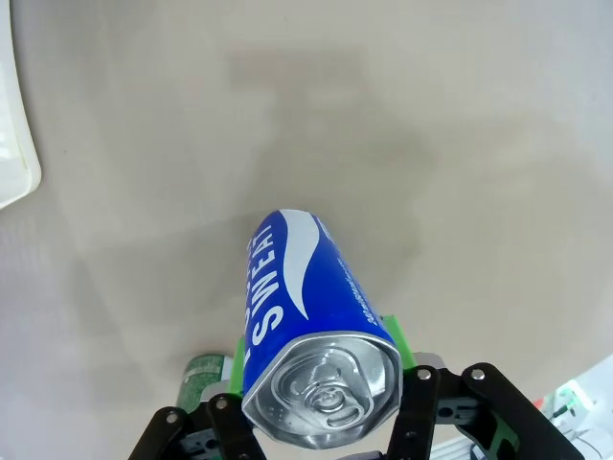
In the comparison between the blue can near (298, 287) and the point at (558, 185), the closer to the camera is the blue can near (298, 287).
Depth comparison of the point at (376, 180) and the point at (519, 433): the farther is the point at (376, 180).
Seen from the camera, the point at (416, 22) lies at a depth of 7.1 inches.
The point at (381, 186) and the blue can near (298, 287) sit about 4.9 inches from each other.
